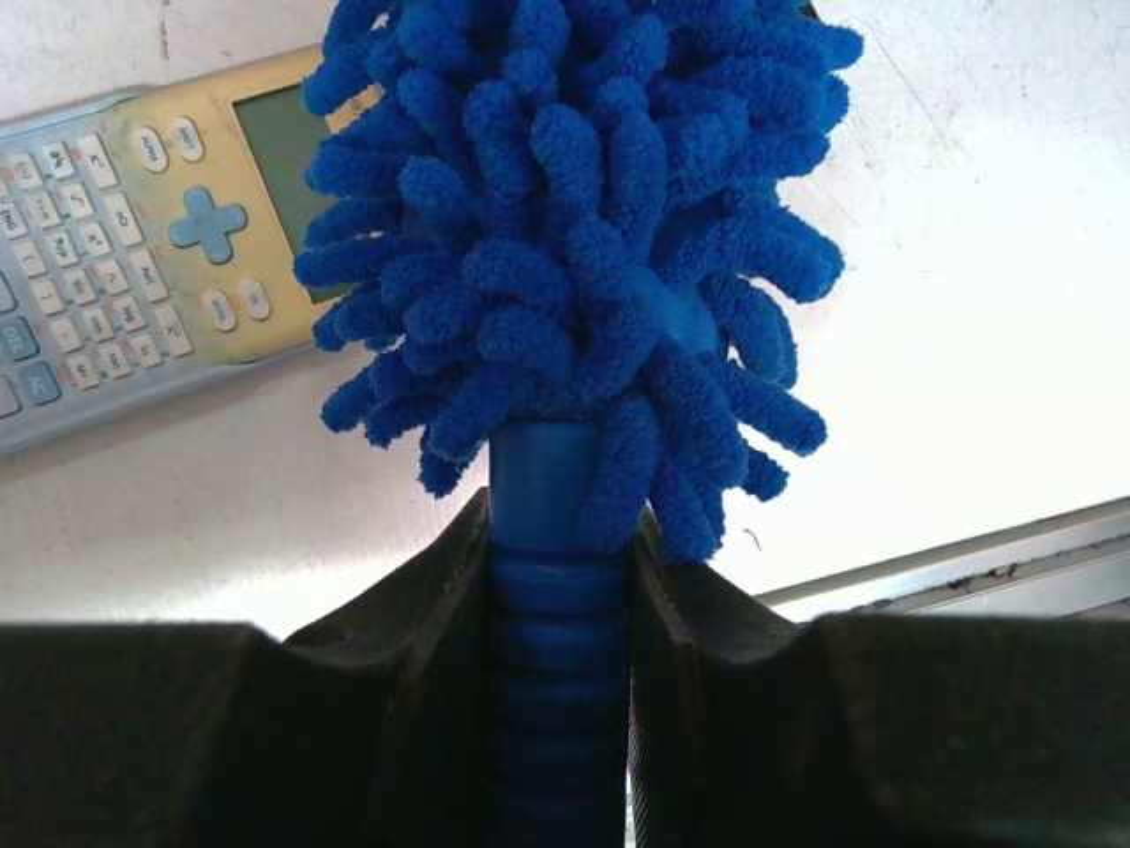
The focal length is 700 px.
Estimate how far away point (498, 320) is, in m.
0.096
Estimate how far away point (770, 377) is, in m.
0.112
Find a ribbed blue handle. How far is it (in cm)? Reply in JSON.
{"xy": [558, 599], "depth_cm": 10.5}
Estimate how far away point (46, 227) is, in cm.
18.4
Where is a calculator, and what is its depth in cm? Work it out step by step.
Pixel: (159, 207)
Edges: (139, 91), (217, 379)
Size in the image = √((217 − 139)² + (379 − 91)²) = 298 px
Physical size ≈ 8.1 cm
Depth = focal length × physical size ÷ size in the image = 700 × 8.1 ÷ 298 = 19.0 cm
